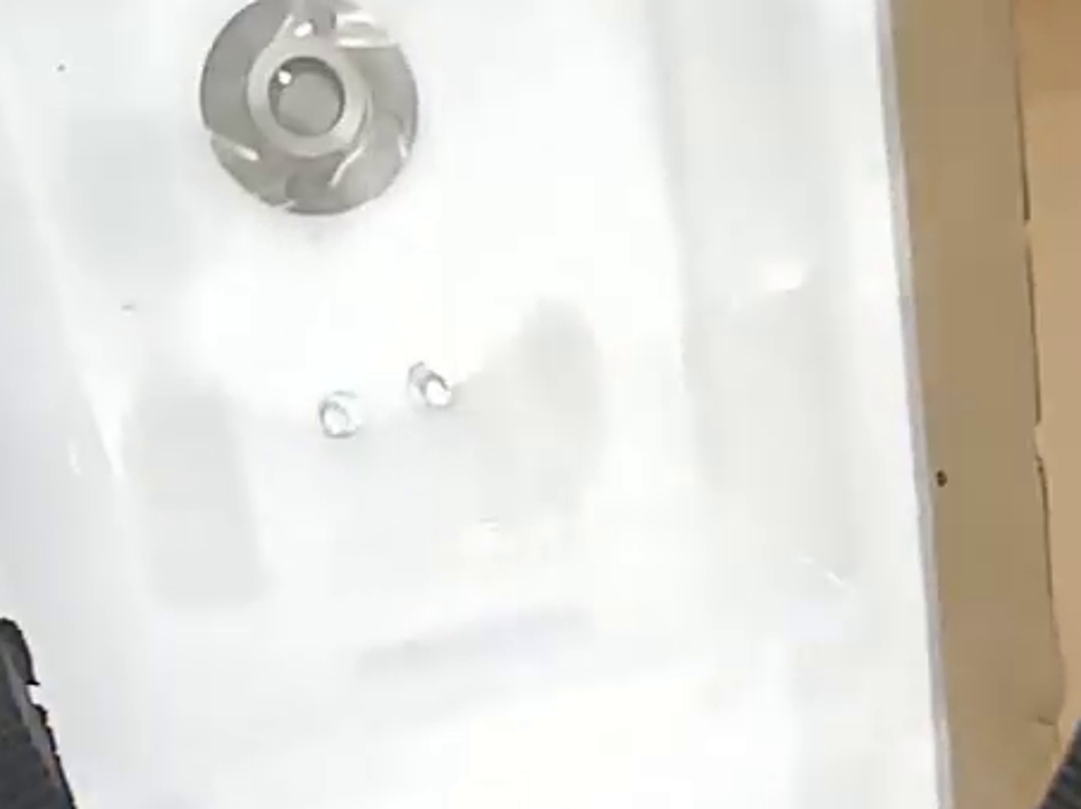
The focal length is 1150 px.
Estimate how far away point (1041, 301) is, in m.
0.361
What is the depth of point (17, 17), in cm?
28.9
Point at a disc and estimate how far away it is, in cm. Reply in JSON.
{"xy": [309, 101], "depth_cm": 29.2}
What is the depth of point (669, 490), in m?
0.354
